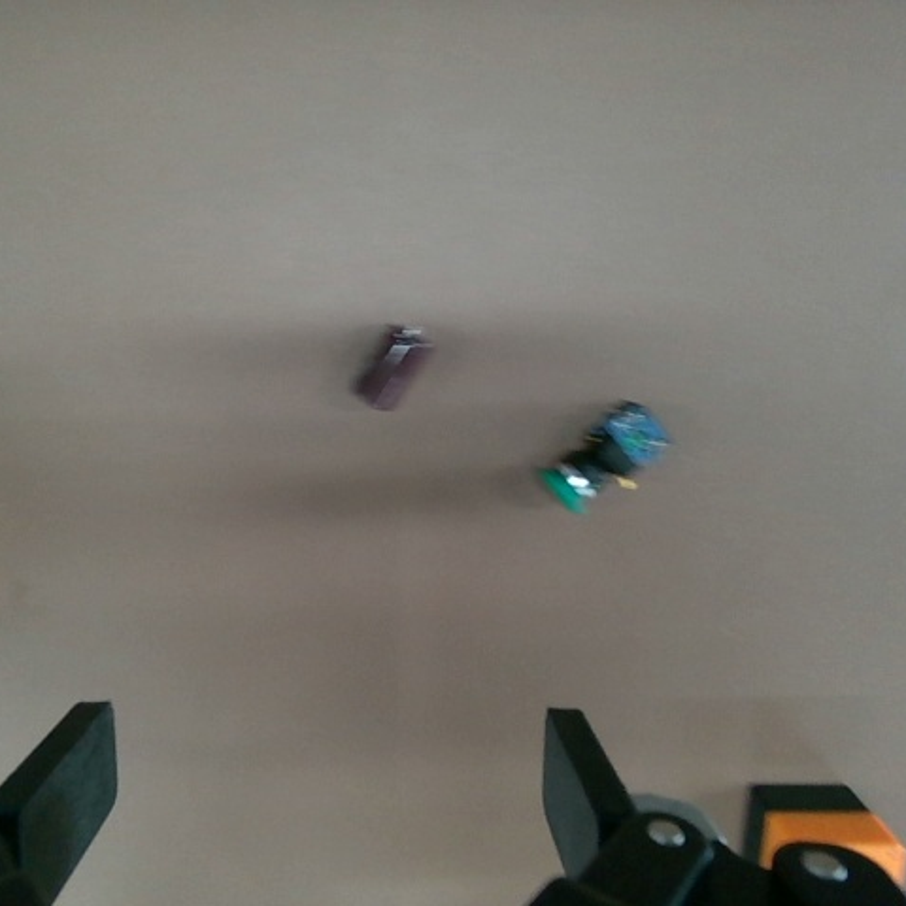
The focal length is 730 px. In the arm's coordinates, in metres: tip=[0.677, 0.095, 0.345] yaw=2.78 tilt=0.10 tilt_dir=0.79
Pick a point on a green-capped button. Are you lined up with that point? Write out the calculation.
Green-capped button: at (599, 459)
Where the gripper would land: (383, 440)
Error right in the picture ≈ 0.141 m
Error up in the picture ≈ -0.009 m
Picture right, in the arm's axes = (cos(yaw), sin(yaw)) = (cos(2.78), sin(2.78)) = (-0.935, 0.354)
Picture up, in the arm's axes = (-sin(yaw), cos(yaw)) = (-0.354, -0.935)
Move = error right * picture right + error up * picture up = 0.141 * (-0.935, 0.354) + (-0.009) * (-0.354, -0.935) = (-0.129, 0.058) m
Target = tip + move = (0.677, 0.095) + (-0.129, 0.058) = (0.548, 0.153) m
Distance to move = sqrt((-0.129)^2 + 0.058^2) = 0.141 m
Lined up (within 0.02 m)? 0.141 >= 0.02, so no
